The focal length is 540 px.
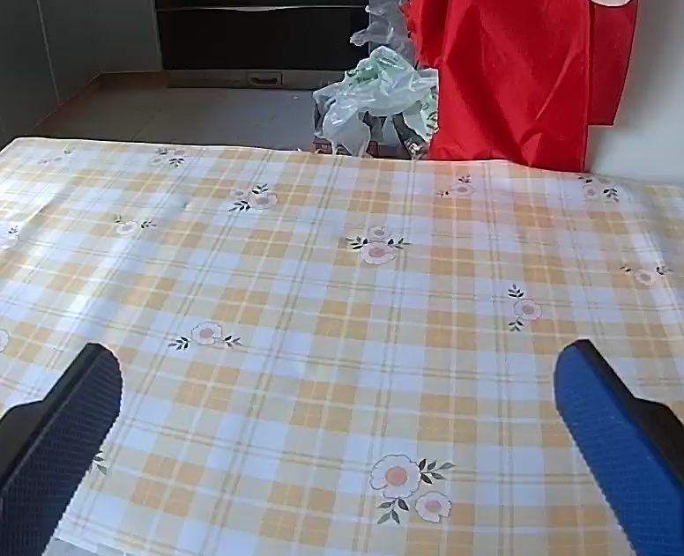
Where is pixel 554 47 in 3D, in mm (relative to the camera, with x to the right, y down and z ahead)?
(271, -283, 601)

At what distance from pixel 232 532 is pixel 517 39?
0.622 metres

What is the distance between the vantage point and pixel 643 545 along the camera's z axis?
7.6 centimetres

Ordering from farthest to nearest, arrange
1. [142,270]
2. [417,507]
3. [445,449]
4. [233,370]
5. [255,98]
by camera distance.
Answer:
[255,98]
[142,270]
[233,370]
[445,449]
[417,507]

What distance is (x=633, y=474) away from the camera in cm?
8.2

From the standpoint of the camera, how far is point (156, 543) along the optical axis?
1.180 ft

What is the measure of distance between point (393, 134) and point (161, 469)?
120.0cm

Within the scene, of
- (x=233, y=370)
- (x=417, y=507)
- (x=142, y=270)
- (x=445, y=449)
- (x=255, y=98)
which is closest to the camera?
(x=417, y=507)

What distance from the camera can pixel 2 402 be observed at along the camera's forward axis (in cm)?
44.1

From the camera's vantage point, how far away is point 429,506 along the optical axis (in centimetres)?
38.9

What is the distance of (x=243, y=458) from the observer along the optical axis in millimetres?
421

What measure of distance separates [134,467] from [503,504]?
0.293m

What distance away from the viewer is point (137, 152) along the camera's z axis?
0.797 m

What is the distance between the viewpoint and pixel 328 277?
585 mm

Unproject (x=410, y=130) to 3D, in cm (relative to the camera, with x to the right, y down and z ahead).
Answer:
(18.1, -38.5, 138.7)

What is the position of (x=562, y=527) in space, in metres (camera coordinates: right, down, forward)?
(0.167, 0.198, 0.365)

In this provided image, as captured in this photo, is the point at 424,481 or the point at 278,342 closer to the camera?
the point at 424,481

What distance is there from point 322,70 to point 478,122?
1564 mm

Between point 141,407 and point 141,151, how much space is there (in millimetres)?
490

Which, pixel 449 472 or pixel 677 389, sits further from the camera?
pixel 677 389

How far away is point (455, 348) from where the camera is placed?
508 mm

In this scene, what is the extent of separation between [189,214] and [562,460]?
0.514 m

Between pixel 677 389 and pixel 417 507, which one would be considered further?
pixel 677 389
